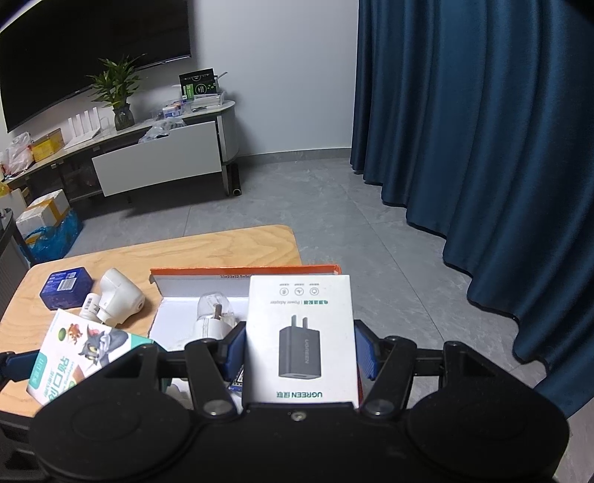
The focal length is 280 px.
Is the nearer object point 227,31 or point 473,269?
point 473,269

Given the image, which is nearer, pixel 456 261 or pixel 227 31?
pixel 456 261

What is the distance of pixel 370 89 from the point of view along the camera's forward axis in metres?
1.142

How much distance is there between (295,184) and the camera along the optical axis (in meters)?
1.373

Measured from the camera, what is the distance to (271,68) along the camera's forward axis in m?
1.188

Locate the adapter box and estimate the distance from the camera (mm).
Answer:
(300, 334), 123 mm

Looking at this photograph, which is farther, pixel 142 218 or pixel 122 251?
pixel 142 218

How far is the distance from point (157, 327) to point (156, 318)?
0.052 ft

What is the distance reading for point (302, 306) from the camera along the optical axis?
0.433 ft

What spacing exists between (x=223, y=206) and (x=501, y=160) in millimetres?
1112

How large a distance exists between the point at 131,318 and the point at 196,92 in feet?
4.185

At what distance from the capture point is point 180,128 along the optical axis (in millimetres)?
924

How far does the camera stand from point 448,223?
947 mm

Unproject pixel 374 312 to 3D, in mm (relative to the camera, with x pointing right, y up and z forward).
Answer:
(215, -147, 768)

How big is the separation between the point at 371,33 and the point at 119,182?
134.5 centimetres

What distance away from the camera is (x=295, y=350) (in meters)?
0.118

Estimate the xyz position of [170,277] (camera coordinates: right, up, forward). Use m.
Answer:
(-0.151, -0.018, 0.298)

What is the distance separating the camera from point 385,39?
863 mm
